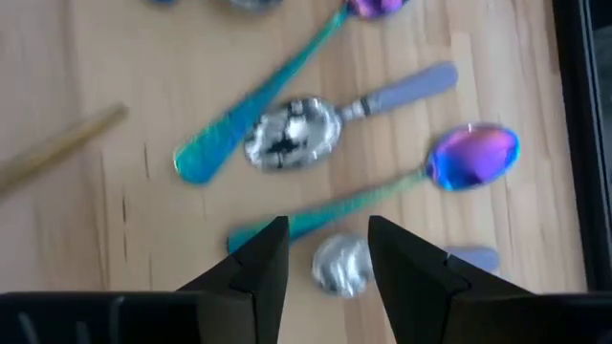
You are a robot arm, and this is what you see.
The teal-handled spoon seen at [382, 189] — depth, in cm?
18.7 cm.

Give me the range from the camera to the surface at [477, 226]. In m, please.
0.227 m.

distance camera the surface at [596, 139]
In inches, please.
11.0 in.

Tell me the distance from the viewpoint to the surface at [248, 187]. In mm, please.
150 mm.

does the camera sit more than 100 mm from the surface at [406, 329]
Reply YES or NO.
NO.

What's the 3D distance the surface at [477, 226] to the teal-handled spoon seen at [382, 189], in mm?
94 mm.

